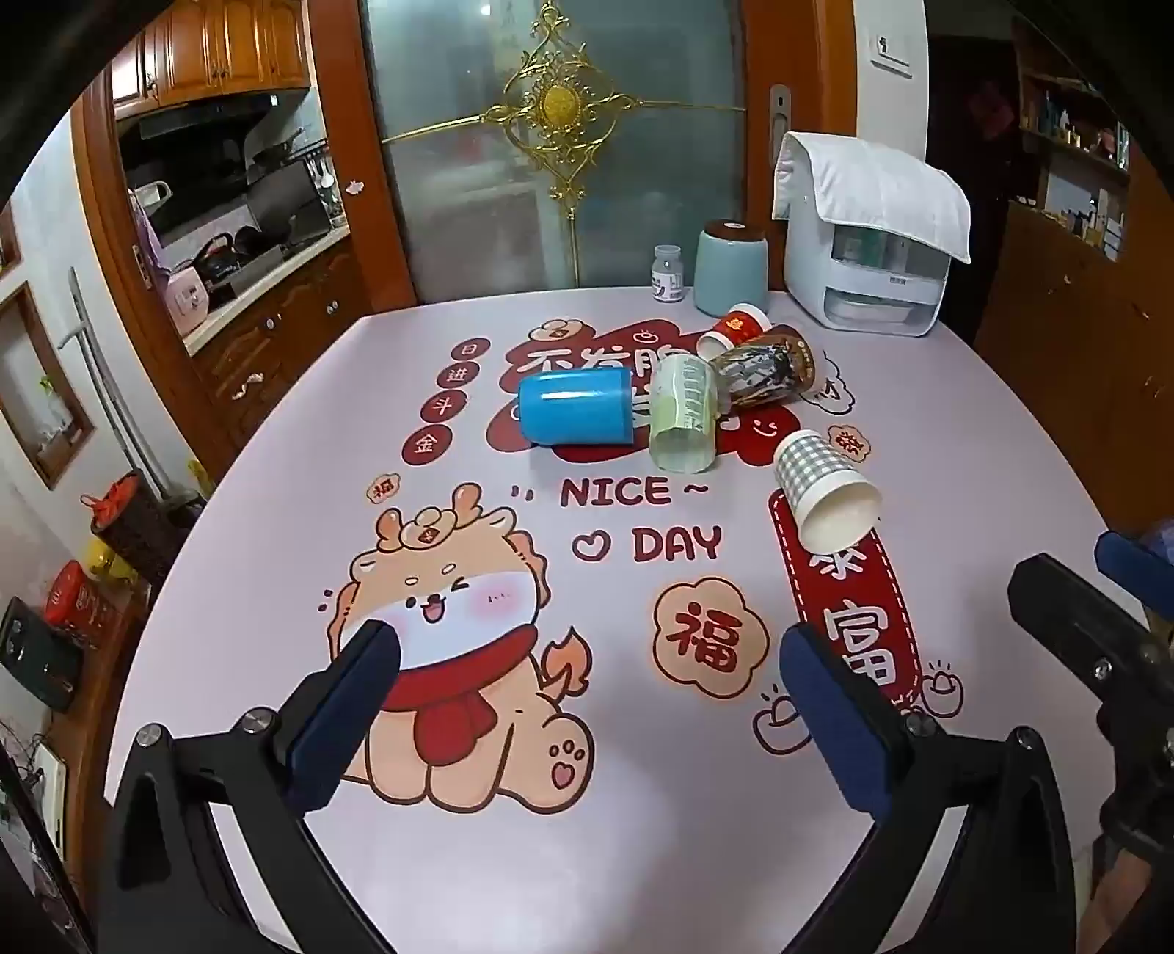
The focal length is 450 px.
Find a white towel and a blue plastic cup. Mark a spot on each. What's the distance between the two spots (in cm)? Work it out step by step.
White towel: pixel (866, 183), depth ≈ 39.3 cm
Blue plastic cup: pixel (585, 405), depth ≈ 38.8 cm
Offset across the image ≈ 49.3 cm
Depth offset = 39.3 - 38.8 = 0.5 cm
Total distance = sqrt(offset across the image^2 + depth offset^2) = sqrt(49.3^2 + 0.5^2) = 49.3 cm
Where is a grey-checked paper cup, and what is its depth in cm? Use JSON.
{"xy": [825, 475], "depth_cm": 28.9}
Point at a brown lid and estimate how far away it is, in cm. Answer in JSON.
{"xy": [727, 230], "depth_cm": 52.4}
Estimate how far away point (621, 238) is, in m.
0.69
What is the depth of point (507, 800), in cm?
22.2
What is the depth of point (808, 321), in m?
0.60
